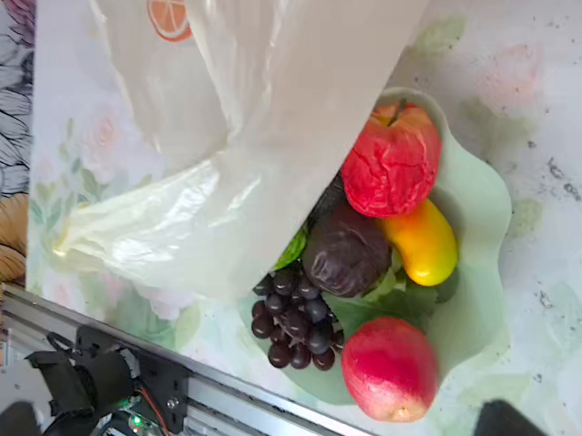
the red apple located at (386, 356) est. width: 0.059 metres.
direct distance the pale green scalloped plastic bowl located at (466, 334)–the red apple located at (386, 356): 0.061 metres.
